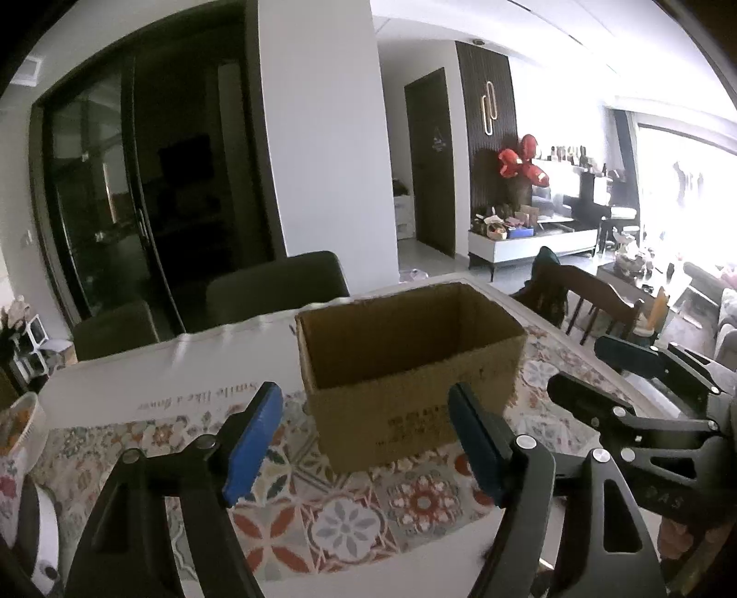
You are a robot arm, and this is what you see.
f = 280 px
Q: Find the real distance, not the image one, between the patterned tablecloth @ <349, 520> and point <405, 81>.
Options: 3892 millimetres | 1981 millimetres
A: 3892 millimetres
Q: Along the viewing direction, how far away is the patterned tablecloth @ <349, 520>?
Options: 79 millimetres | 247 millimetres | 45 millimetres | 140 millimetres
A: 247 millimetres
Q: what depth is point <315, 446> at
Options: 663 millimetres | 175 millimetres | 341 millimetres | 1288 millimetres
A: 341 millimetres
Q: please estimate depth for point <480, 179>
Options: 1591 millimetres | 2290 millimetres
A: 2290 millimetres
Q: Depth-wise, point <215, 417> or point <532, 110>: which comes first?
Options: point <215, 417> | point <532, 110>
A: point <215, 417>
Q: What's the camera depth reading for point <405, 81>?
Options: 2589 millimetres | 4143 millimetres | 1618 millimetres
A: 2589 millimetres
